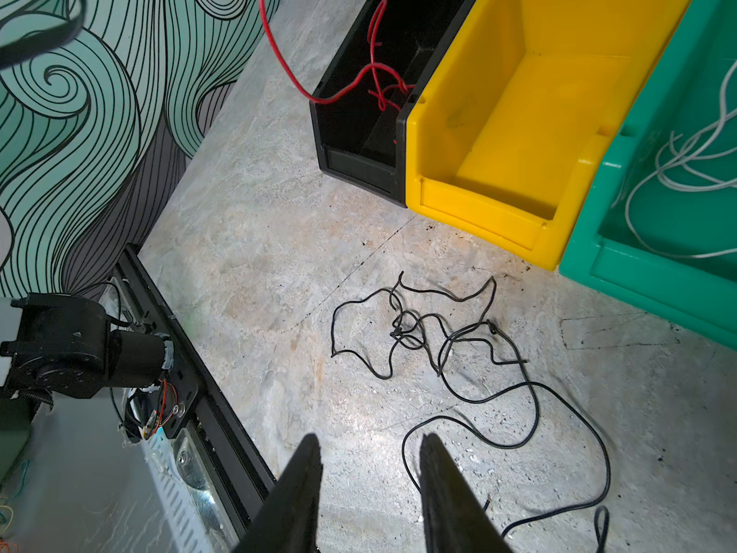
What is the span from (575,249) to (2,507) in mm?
912

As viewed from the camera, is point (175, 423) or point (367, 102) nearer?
point (367, 102)

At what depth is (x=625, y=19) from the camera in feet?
0.68

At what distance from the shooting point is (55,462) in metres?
0.50

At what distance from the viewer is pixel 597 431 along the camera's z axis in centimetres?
18.2

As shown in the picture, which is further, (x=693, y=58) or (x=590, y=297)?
(x=590, y=297)

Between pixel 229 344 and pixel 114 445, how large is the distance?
238 mm

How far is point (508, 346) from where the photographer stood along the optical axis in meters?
0.22

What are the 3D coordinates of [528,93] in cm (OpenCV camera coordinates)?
(13.5, -14.4, 26.0)

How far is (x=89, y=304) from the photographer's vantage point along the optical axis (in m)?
0.33

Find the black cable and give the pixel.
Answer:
[439, 335]

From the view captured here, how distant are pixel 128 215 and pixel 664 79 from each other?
2.438 ft

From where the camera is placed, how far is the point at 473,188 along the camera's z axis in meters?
0.26

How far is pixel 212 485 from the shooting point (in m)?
0.32

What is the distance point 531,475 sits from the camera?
192 millimetres

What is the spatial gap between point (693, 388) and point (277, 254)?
0.36m

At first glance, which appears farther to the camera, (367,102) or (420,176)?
(367,102)

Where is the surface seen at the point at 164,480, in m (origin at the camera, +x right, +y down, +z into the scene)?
(-0.231, 0.216, 0.353)
